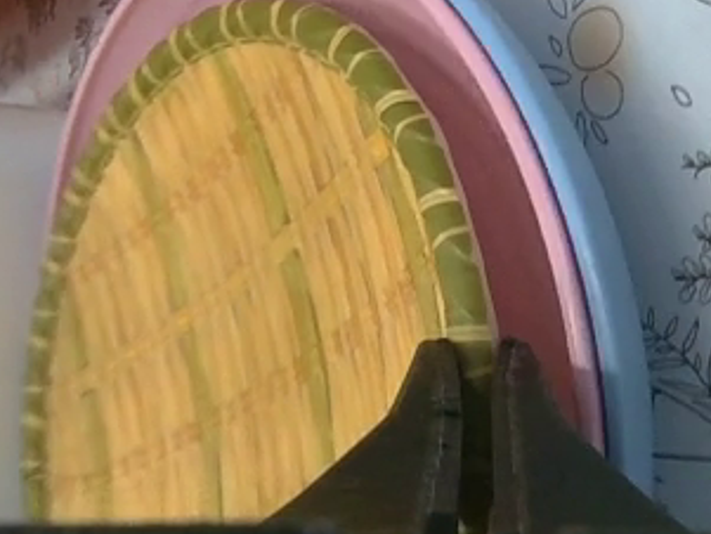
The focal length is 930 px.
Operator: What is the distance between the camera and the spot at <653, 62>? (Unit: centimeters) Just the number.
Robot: 15.0
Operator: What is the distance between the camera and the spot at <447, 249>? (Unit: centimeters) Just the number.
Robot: 14.3
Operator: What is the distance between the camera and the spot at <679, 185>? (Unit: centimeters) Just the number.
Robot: 14.8
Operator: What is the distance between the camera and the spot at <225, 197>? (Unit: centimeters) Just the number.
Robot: 21.8
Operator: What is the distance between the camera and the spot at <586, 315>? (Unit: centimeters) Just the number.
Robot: 12.9
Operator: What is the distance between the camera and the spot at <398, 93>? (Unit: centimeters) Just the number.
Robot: 15.7
